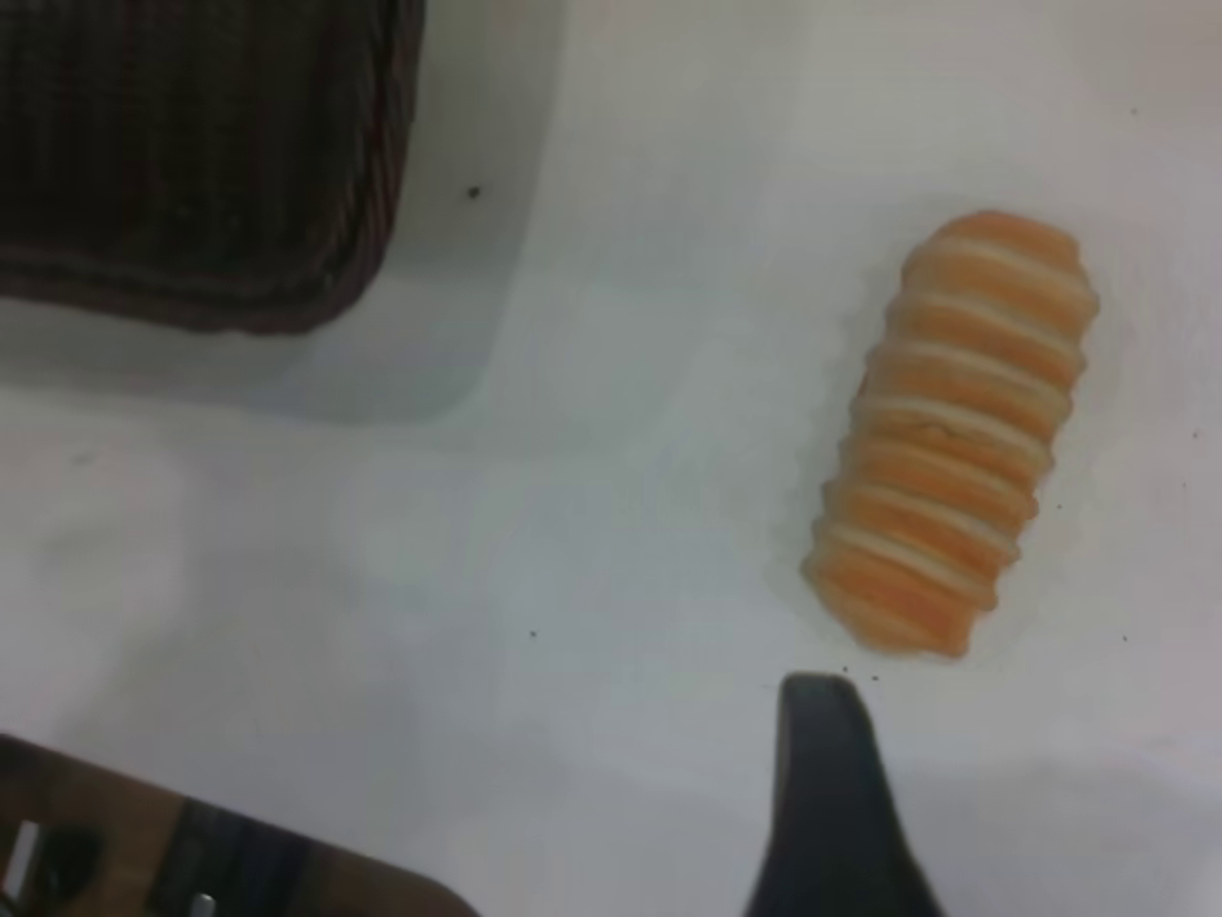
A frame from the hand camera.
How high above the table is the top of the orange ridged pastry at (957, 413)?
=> 46 millimeters
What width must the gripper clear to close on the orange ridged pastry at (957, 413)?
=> 62 millimeters
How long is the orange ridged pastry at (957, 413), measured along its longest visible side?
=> 147 millimeters
